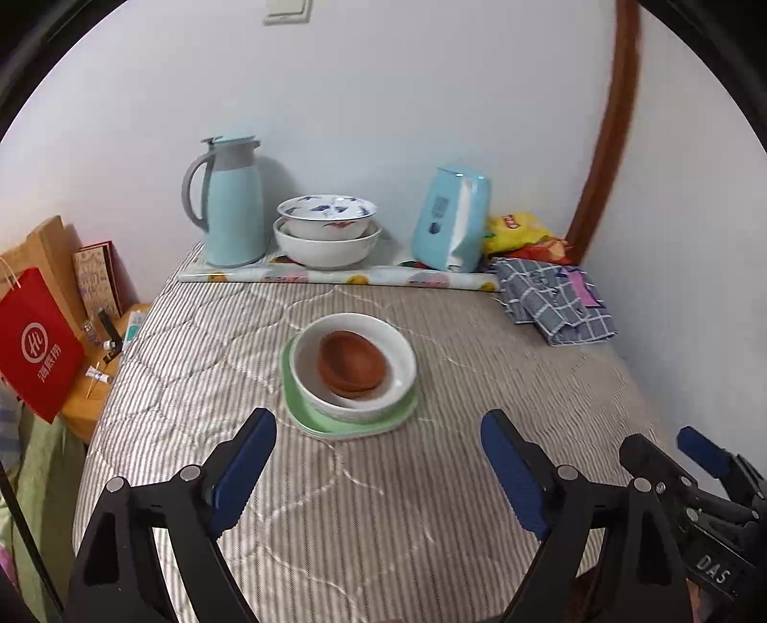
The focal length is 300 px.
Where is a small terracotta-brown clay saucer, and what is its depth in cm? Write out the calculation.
Pixel: (350, 364)
Edges: (323, 337), (374, 389)
Size in the image = sqrt((374 - 323)^2 + (389 - 337)^2) = 73 px
Real size ≈ 7.2 cm
Depth = focal length * real size / size in the image = 300 * 7.2 / 73 = 29.6 cm
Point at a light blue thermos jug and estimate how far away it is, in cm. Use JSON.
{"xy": [230, 221], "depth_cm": 43.5}
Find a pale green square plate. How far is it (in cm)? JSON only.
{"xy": [312, 422], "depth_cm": 27.2}
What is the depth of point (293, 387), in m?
0.298
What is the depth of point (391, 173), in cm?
55.5
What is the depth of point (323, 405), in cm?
24.7
